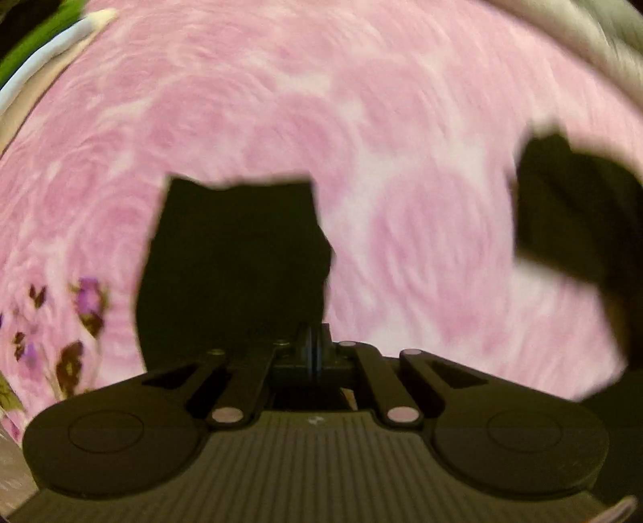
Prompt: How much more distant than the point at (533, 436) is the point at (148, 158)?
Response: 17.1 centimeters.

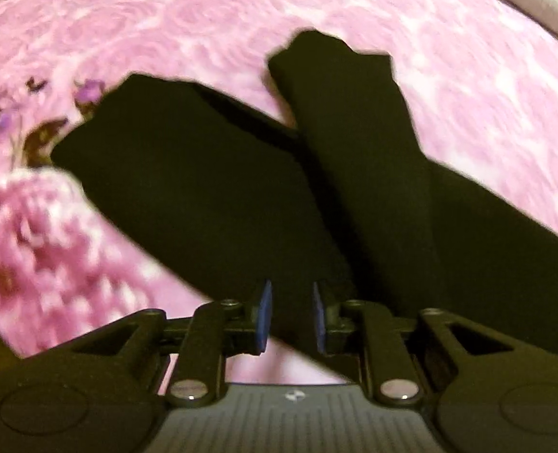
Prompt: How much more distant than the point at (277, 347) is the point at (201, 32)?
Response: 12.1 centimeters.

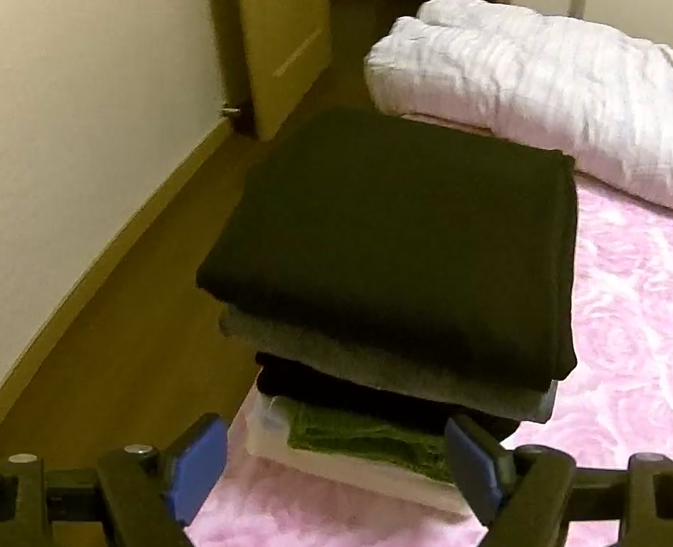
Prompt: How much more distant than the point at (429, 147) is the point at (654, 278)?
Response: 27.7 centimeters.

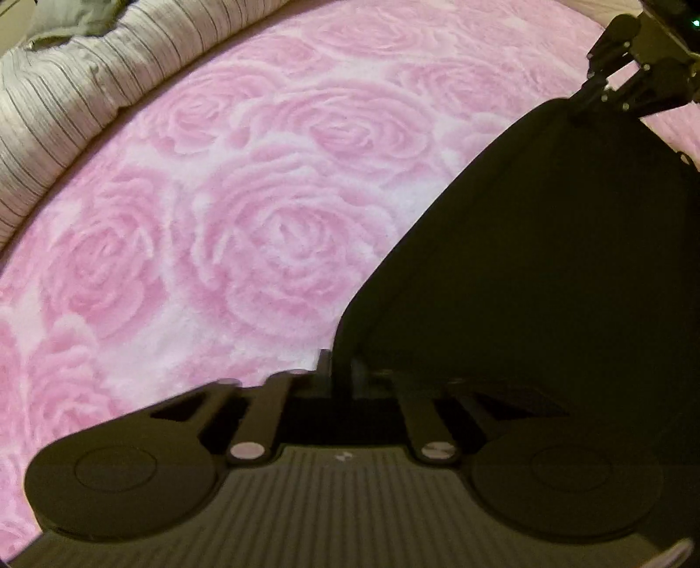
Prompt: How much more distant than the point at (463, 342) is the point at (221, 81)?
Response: 6.6 centimeters.

